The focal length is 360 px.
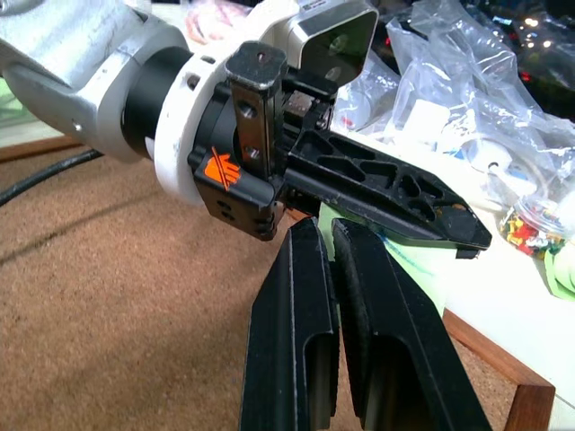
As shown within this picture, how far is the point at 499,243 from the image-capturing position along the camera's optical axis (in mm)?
362

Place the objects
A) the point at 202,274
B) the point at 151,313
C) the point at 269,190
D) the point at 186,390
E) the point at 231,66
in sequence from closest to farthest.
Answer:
1. the point at 231,66
2. the point at 269,190
3. the point at 186,390
4. the point at 151,313
5. the point at 202,274

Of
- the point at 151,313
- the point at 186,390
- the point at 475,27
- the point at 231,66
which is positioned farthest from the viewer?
the point at 475,27

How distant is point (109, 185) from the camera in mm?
276

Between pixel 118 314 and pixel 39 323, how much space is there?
3.7cm

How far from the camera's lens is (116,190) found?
0.27 metres

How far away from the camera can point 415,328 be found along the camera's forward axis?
0.06m

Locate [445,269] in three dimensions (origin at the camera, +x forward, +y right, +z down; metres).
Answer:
(0.118, 0.054, 0.018)

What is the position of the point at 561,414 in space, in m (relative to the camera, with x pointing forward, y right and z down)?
(0.218, 0.172, 0.123)

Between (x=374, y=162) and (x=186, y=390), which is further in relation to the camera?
(x=186, y=390)

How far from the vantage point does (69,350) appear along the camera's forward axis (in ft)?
0.58

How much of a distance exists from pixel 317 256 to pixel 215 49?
3.40 inches

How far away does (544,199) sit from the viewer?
0.39m

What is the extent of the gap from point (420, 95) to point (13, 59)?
0.39m

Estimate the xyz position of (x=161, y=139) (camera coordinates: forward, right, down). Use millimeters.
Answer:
(119, -41, -26)

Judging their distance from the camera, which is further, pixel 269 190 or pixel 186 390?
pixel 186 390

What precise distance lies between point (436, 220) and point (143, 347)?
0.518 ft

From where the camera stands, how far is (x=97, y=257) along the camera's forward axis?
8.79 inches

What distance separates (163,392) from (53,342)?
2.42 inches

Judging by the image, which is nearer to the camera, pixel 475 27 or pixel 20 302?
pixel 20 302

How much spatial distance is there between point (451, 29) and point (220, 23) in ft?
1.25

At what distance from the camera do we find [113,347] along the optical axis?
0.18 m

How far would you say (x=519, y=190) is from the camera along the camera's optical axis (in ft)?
1.29
